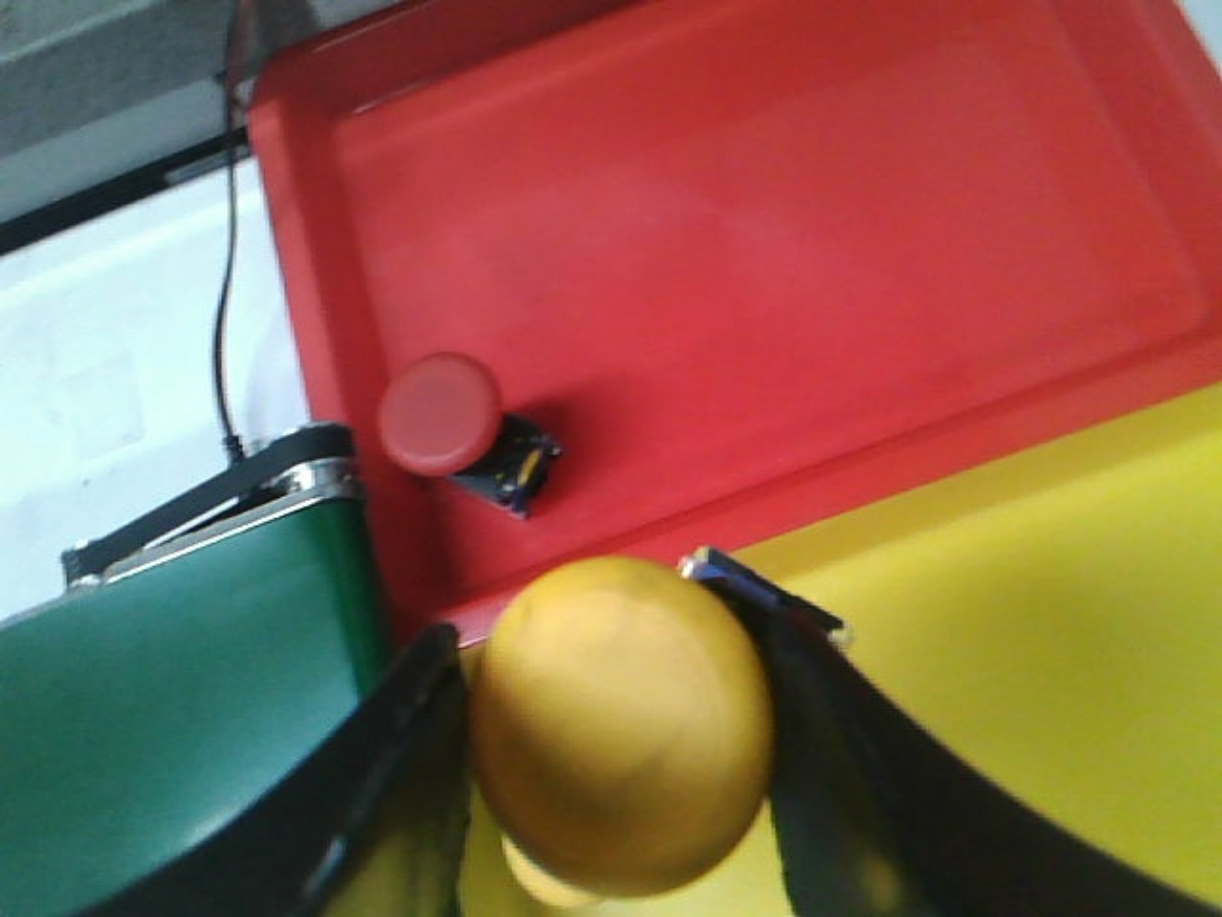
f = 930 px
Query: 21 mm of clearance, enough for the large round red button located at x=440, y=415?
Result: Nope.
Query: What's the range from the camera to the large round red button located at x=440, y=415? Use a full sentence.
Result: The large round red button located at x=440, y=415 appears at a camera distance of 280 mm.
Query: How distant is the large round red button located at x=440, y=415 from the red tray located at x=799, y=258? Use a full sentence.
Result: The vector from the red tray located at x=799, y=258 to the large round red button located at x=440, y=415 has a length of 157 mm.
